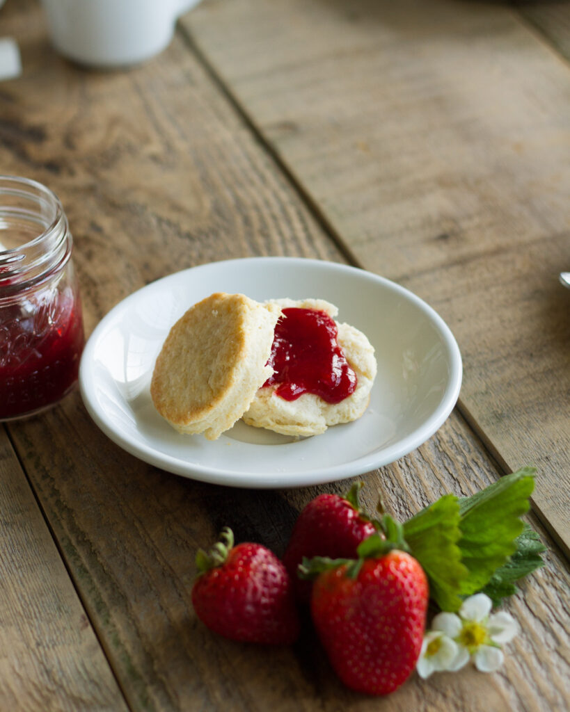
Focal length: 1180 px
How long is the split biscuit at x=214, y=363 in actual size? Use a full sentence.
Answer: A ruler laid along the split biscuit at x=214, y=363 would read about 63 mm.
What would a ruler say the strawberry with green calyx at x=371, y=612 is, lengthwise? Use a full sentence.
Answer: Measured along its longest side, the strawberry with green calyx at x=371, y=612 is about 60 mm.
What does the strawberry with green calyx at x=371, y=612 measure across? Use a full sentence.
Answer: The real width of the strawberry with green calyx at x=371, y=612 is roughly 39 mm.
